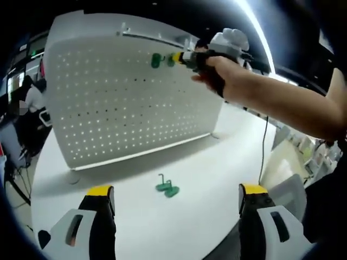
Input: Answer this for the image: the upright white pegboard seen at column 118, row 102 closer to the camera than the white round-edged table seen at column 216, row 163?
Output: yes
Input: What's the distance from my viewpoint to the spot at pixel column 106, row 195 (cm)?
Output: around 7.5 centimeters
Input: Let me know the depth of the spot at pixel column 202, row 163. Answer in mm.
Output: around 421 millimeters
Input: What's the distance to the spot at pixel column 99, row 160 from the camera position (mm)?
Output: around 305 millimeters
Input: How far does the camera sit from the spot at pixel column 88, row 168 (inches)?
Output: around 11.2 inches
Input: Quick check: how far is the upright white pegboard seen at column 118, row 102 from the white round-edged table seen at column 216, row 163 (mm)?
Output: around 407 millimeters
